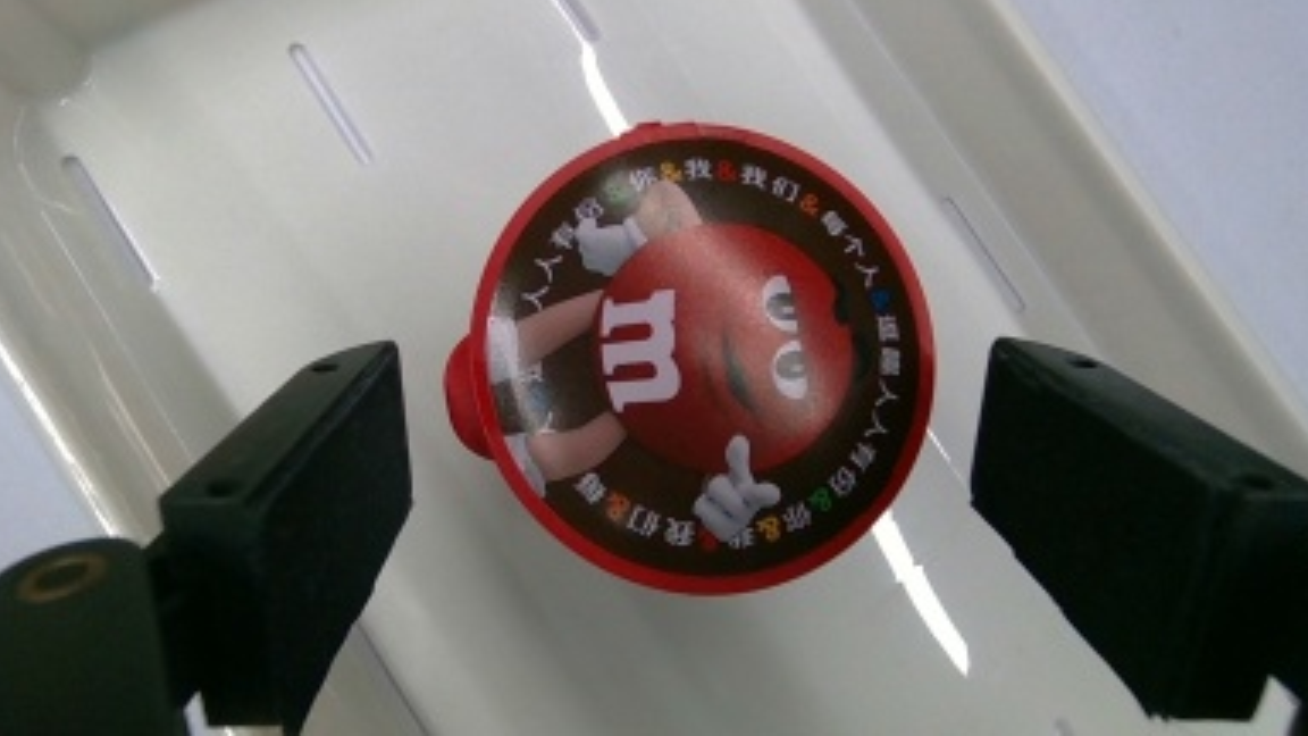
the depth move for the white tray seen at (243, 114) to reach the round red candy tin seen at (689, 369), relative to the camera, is closer
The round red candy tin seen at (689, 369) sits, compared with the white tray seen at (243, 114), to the right in the photo.
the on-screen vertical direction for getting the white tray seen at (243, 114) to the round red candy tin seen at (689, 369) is down
